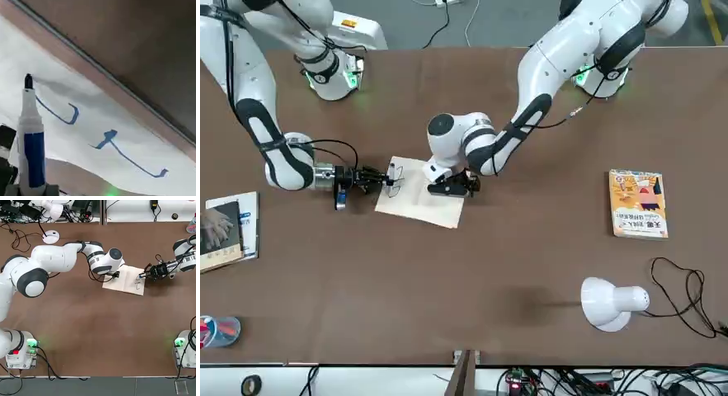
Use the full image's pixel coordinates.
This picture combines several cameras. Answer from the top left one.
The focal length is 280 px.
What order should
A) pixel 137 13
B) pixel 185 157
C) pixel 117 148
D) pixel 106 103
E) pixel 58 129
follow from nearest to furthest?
pixel 137 13, pixel 106 103, pixel 185 157, pixel 117 148, pixel 58 129

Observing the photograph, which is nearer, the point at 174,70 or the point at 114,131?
the point at 174,70

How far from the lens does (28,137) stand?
0.14 meters

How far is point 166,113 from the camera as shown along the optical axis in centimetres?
13.4

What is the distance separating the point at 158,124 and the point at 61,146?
0.426ft

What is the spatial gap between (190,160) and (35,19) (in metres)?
0.11

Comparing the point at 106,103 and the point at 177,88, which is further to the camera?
the point at 106,103

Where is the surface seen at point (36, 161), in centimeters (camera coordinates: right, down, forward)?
(-3.1, 3.2, 13.5)

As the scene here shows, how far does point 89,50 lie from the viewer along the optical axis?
11.1cm

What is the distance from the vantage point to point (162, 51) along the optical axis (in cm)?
9.6

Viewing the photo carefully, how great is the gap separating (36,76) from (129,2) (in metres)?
0.07

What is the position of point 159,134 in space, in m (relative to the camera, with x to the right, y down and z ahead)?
(0.029, 0.018, 0.143)

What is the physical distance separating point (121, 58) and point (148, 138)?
0.06 m

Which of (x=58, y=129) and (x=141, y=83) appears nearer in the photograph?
(x=141, y=83)

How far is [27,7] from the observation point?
0.325 feet

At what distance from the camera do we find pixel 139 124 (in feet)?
0.46

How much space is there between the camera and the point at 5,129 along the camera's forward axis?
30.8cm

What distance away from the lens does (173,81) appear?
109 mm

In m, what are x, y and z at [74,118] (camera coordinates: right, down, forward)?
(-0.015, 0.013, 0.171)

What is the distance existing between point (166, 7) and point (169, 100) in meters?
0.05

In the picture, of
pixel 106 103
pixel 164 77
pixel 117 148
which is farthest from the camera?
pixel 117 148

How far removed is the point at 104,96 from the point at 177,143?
0.05 meters

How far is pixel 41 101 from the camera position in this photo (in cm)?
16.8
